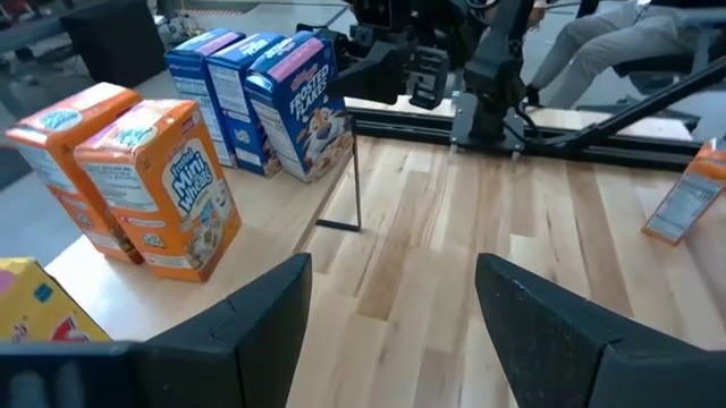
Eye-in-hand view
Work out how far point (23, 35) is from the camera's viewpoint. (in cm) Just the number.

262.7

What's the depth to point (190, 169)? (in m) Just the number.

0.256

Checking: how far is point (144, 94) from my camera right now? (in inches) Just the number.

115.9

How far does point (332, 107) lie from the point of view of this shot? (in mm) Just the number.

359

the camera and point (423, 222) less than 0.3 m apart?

No

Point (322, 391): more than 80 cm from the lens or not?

No

